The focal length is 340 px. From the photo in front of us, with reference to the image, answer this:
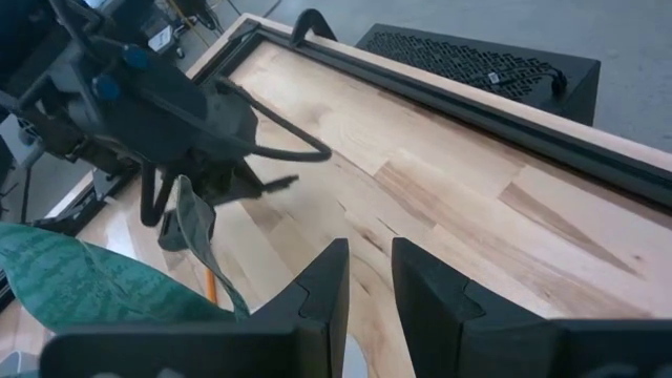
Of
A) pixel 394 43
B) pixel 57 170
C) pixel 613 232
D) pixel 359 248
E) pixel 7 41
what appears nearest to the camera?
pixel 7 41

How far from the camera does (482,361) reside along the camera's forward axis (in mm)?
56

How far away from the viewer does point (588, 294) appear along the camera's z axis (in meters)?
0.227

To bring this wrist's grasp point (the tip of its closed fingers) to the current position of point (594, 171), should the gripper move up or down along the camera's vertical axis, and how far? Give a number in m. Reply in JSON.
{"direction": "up", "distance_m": 0.033}

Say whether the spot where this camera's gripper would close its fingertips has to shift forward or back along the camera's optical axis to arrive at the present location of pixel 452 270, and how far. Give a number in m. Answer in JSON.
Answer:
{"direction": "back", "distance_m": 0.028}

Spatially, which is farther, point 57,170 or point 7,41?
point 57,170

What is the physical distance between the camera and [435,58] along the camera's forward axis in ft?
2.627

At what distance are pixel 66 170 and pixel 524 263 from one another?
4048 mm

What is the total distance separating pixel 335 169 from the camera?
39.9 centimetres

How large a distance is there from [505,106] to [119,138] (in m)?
0.312

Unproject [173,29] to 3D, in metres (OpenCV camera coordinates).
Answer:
(-1.646, -1.618, 3.389)

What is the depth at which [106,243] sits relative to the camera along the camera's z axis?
569mm

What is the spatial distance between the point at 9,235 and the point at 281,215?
25.6 cm

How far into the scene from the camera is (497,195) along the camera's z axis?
292 mm

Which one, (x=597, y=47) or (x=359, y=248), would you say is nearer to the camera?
(x=359, y=248)

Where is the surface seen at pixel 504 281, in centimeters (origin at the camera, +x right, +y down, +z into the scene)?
(12.6, 6.9, 25.6)

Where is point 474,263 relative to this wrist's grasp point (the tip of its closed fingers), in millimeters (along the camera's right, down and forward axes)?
(99, 39, 164)

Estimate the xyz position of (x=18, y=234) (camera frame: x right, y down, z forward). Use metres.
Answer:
(-0.160, 0.022, 0.168)

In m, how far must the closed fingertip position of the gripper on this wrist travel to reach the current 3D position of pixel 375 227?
0.228

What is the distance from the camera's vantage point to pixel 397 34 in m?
0.923

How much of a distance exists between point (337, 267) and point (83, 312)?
0.519 feet

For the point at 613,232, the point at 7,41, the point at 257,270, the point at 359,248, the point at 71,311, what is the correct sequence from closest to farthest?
the point at 71,311 → the point at 7,41 → the point at 613,232 → the point at 359,248 → the point at 257,270

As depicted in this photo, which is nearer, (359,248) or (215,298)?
(359,248)

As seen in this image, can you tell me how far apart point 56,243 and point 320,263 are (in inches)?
6.59

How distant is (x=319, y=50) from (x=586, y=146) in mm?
385

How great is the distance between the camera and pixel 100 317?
6.72 inches

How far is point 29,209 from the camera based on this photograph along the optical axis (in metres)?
3.163
